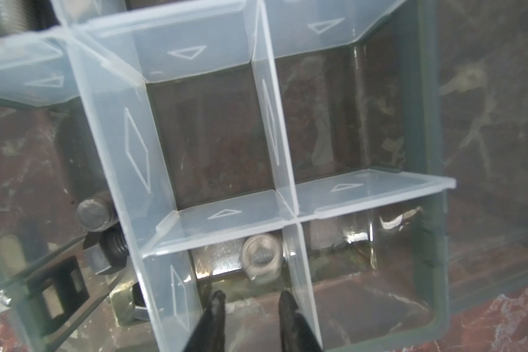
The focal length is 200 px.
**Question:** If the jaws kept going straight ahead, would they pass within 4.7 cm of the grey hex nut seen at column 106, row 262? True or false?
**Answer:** False

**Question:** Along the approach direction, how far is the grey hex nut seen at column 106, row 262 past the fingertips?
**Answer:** Something like 0.017 m.

